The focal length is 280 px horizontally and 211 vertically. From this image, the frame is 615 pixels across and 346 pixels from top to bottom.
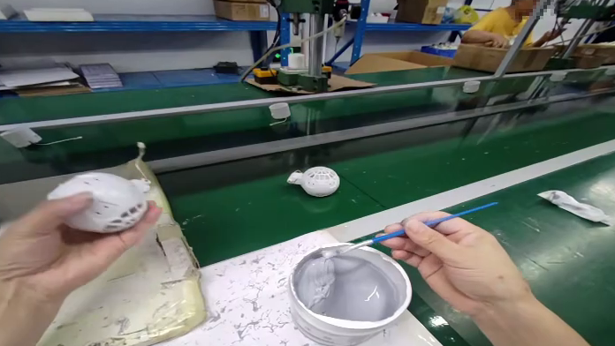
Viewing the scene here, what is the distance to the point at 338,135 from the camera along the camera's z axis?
67.4cm

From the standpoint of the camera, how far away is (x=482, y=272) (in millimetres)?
174

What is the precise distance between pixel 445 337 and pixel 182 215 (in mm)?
401

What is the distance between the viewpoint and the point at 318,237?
1.181 ft

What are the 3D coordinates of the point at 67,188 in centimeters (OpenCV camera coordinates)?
(-17.8, 1.6, 21.0)

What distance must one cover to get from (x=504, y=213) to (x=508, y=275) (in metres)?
0.32

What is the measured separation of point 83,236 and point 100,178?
0.222 ft

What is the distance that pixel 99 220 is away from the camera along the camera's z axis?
0.21 meters

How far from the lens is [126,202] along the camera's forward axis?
0.730 ft

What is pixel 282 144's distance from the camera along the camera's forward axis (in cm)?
62.3

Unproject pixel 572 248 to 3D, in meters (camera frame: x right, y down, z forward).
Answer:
(0.385, 0.143, 0.373)

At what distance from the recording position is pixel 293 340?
22.7 cm

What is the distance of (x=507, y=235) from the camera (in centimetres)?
38.8

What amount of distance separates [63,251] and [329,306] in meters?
0.21

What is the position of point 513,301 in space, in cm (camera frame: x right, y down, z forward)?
(14.2, 11.5, 16.7)

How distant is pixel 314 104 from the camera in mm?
1113
